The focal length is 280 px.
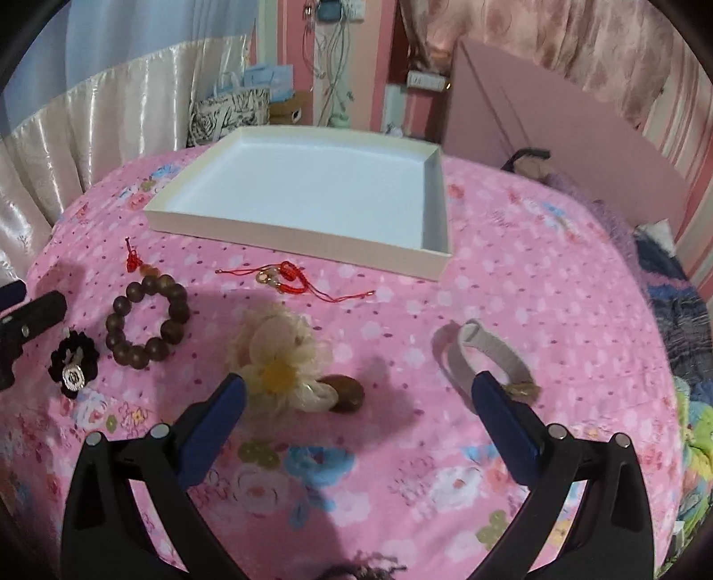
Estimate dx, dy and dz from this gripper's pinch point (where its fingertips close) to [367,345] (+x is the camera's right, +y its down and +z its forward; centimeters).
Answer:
(0.7, 0.2, 6.7)

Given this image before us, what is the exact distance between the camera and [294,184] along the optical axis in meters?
0.315

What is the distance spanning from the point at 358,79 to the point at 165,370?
1121mm

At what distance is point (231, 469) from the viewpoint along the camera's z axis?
13.2 cm

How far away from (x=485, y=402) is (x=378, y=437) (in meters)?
0.089

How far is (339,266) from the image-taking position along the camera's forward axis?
241 mm

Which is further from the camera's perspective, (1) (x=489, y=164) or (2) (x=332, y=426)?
(1) (x=489, y=164)

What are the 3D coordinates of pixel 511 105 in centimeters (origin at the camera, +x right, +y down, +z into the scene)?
(58.8, -71.0, 73.4)

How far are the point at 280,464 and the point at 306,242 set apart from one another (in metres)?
0.173

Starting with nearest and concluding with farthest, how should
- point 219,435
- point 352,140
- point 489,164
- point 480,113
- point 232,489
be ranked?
point 219,435 < point 232,489 < point 352,140 < point 480,113 < point 489,164

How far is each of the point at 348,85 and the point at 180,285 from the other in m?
1.044

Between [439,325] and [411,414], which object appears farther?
[439,325]

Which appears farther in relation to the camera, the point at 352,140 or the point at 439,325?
the point at 352,140

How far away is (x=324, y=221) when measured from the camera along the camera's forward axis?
0.275 meters

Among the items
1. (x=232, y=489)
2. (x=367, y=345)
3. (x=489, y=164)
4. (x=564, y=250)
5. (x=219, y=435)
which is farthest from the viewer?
(x=489, y=164)

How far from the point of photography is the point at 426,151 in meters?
0.358

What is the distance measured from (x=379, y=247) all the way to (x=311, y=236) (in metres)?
0.056

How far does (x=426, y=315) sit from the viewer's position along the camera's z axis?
0.703 feet

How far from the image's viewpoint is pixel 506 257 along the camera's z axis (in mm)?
259

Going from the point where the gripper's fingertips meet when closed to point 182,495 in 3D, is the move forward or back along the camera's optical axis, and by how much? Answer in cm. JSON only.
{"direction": "back", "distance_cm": 8.9}

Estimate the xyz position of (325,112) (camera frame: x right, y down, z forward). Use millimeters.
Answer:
(-127, -746, 958)

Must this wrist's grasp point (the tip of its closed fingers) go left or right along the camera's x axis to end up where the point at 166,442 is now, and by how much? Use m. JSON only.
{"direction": "left", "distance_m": 0.056}

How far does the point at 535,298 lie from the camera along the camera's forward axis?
0.751ft

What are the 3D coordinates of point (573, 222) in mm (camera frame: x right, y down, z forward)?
(353, -114, 332)

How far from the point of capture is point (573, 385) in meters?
0.174

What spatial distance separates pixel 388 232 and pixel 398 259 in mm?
57

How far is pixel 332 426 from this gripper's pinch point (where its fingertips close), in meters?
0.058
